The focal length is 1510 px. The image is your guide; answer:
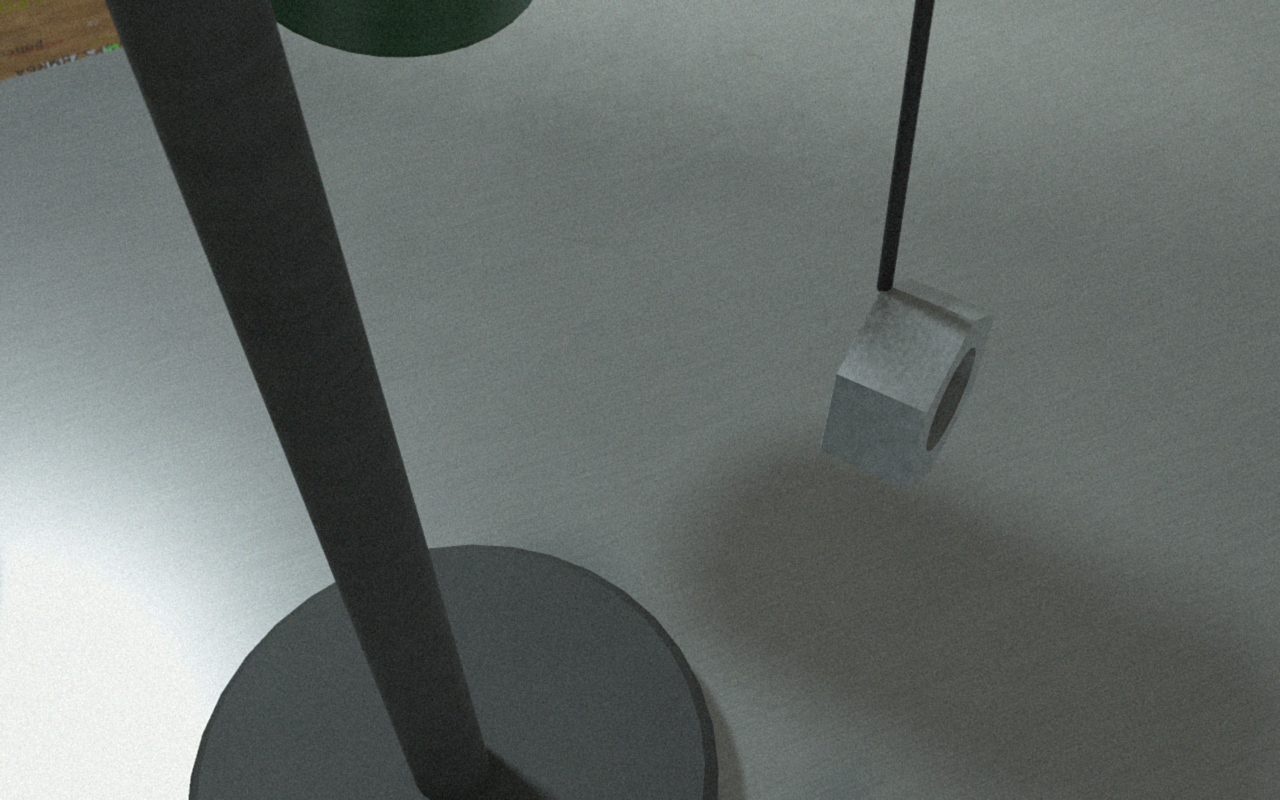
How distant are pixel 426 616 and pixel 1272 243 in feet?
0.941

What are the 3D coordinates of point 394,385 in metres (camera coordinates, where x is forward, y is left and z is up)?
(0.414, 0.067, 0.004)

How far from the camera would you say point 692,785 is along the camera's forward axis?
328 mm

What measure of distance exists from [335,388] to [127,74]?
1.077ft

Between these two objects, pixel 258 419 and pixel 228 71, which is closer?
pixel 228 71

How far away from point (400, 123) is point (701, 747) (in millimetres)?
235

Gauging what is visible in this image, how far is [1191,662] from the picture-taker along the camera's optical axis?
356 millimetres

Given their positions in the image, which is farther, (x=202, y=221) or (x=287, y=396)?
(x=287, y=396)

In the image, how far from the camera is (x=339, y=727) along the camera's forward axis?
34.0cm

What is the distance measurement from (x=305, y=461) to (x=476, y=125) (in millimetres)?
269

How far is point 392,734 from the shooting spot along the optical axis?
0.338m

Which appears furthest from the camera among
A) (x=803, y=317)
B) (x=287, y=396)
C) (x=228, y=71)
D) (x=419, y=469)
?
(x=803, y=317)

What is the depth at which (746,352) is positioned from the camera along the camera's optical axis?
41.7 centimetres

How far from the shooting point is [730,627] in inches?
14.43

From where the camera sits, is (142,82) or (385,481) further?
(385,481)

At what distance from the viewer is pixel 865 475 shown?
1.283 feet

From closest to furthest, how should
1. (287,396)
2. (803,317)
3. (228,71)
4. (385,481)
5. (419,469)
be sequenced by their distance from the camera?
(228,71)
(287,396)
(385,481)
(419,469)
(803,317)

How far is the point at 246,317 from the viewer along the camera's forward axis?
0.647 ft

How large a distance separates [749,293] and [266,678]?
6.73 inches

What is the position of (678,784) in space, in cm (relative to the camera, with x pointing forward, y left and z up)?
(32.9, -0.8, -8.3)

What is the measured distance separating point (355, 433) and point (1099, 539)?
22.4cm

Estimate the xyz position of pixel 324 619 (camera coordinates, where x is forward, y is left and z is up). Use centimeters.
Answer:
(35.6, 7.4, -5.2)

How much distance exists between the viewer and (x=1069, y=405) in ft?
1.319
